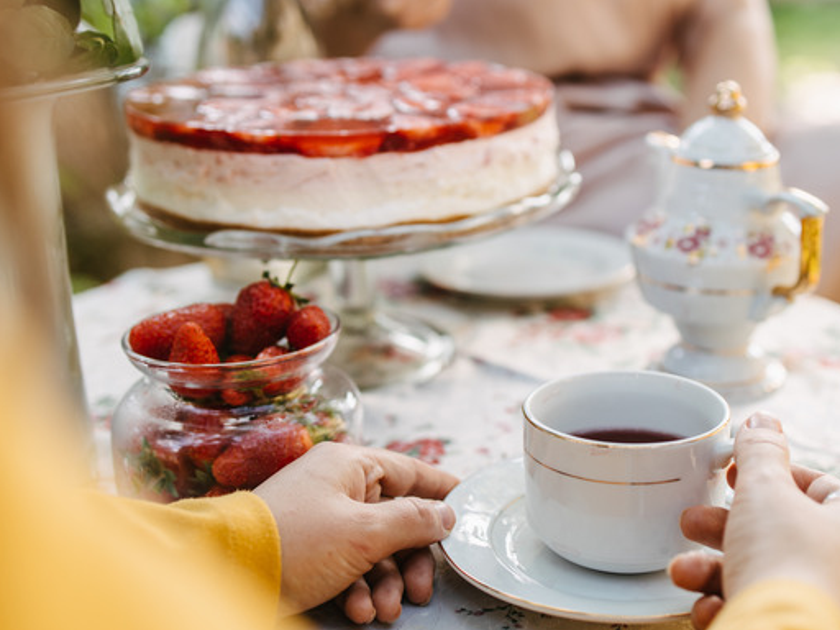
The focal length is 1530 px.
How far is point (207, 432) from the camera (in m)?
0.714
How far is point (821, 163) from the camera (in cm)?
122.4
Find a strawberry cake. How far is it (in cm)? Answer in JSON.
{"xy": [342, 143], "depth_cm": 87.0}
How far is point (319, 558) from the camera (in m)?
0.641
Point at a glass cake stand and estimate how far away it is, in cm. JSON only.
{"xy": [351, 279], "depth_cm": 100.0}
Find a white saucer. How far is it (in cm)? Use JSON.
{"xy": [537, 568], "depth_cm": 66.6}
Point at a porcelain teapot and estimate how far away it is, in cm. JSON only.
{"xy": [722, 248], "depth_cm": 84.5}
